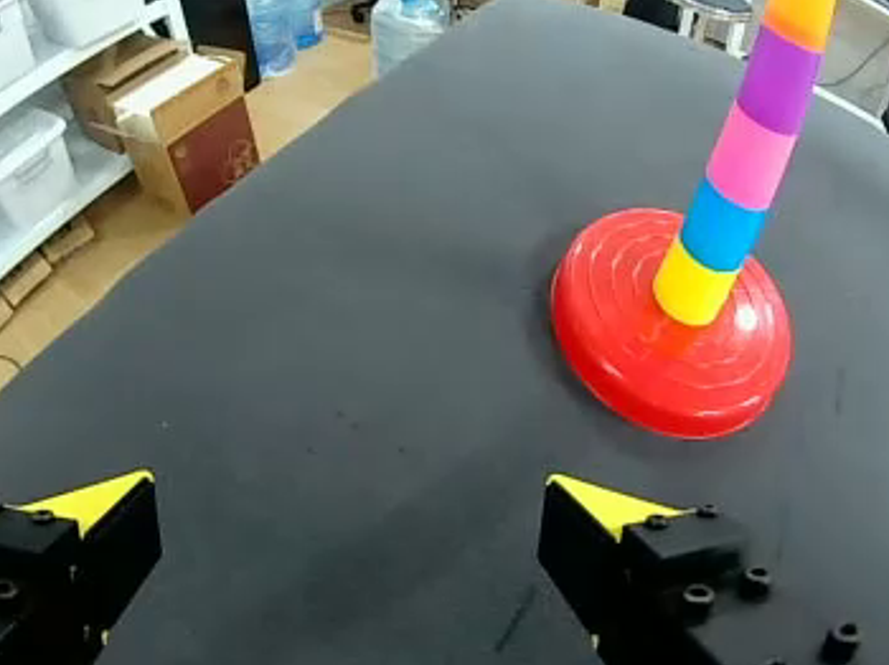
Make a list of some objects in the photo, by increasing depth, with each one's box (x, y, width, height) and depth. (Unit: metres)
1. red round base: [551, 208, 239, 231], 0.267 m
2. cardboard box: [64, 33, 121, 119], 1.383 m
3. cardboard box: [114, 46, 145, 167], 1.398 m
4. cardboard box: [41, 213, 56, 54], 1.498 m

